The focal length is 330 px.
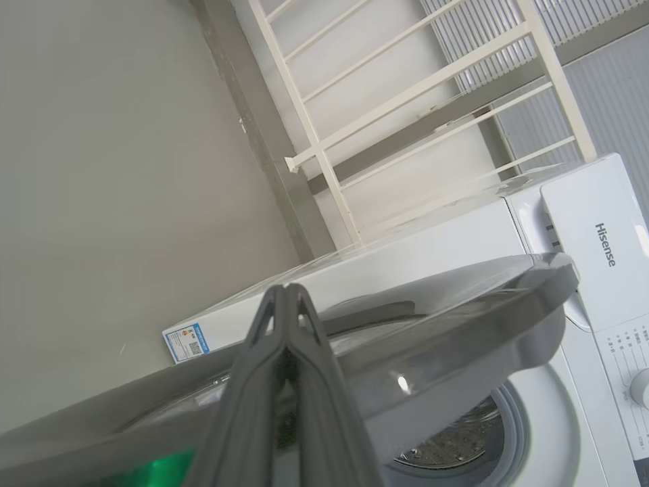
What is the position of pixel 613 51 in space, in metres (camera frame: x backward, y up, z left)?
(-1.088, 0.608, -0.915)

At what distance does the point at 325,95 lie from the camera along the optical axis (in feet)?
4.250

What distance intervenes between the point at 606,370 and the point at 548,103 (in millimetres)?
1017

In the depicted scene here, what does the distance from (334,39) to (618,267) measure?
1219 mm

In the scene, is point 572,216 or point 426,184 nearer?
point 572,216

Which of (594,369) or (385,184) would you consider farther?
(385,184)

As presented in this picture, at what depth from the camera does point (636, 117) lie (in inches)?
42.64

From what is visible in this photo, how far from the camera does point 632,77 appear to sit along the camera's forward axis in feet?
3.536

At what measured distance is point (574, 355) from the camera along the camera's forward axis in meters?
0.413

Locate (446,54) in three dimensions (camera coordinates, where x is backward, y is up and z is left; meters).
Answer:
(-1.206, 0.661, -0.427)

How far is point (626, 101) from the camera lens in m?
1.088

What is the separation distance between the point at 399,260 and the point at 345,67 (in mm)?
1094

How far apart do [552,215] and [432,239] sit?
139 mm

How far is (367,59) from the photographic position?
4.130ft

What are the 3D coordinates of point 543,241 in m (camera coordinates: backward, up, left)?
(-0.414, 0.002, -0.265)

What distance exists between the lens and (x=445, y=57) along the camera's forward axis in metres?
1.213

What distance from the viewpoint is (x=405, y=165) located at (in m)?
1.314

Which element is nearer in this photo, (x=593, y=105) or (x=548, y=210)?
(x=548, y=210)

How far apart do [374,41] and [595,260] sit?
3.764 feet

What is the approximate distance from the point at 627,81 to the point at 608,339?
1.100 meters

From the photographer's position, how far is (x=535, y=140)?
1.155 meters
